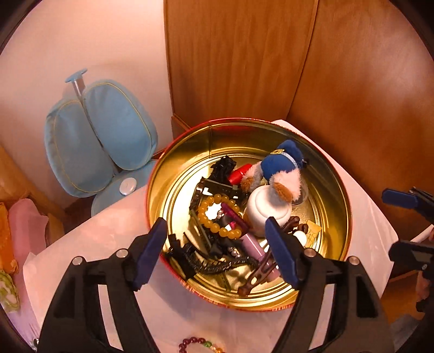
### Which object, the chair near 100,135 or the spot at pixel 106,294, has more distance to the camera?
chair near 100,135

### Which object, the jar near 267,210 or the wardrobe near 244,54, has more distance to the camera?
wardrobe

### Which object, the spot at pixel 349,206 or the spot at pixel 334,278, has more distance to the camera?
spot at pixel 349,206

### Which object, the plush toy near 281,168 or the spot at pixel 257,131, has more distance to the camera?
spot at pixel 257,131

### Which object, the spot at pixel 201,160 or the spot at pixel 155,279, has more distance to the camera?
spot at pixel 201,160

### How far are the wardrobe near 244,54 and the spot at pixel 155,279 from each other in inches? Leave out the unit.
22

